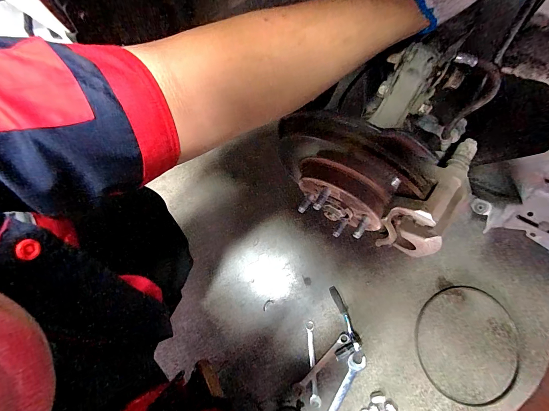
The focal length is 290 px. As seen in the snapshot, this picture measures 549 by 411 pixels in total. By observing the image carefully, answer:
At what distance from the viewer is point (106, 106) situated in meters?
0.198

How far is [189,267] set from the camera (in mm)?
502

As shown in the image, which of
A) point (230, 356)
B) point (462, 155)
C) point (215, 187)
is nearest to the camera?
point (462, 155)

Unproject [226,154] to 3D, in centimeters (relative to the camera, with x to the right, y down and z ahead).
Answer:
(-13.5, -14.5, 82.0)

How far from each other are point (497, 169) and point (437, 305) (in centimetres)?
38.1

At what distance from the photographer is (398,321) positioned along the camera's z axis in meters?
0.708

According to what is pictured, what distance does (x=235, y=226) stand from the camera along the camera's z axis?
0.788m

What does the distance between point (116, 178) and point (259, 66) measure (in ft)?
0.462

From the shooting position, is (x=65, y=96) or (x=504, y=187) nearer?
(x=65, y=96)

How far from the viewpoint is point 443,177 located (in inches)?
12.78

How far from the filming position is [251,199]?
0.806 meters

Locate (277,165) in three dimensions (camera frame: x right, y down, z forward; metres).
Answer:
(0.007, -0.112, 0.811)

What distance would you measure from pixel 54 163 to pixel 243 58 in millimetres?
151

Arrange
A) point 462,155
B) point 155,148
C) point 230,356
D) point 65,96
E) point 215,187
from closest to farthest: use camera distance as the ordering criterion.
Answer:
point 65,96 → point 155,148 → point 462,155 → point 230,356 → point 215,187

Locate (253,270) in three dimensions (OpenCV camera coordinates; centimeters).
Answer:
(-5.3, 16.8, 74.6)

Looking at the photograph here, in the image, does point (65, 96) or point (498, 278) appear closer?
point (65, 96)

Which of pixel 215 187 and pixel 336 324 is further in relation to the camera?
pixel 215 187

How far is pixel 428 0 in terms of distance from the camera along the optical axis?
242 millimetres

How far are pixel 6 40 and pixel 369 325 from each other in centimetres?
77.2

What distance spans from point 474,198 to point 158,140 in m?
0.650

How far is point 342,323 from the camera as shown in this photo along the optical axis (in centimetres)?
70.6

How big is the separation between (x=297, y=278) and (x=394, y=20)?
602mm

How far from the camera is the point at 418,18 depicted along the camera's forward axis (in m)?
0.247
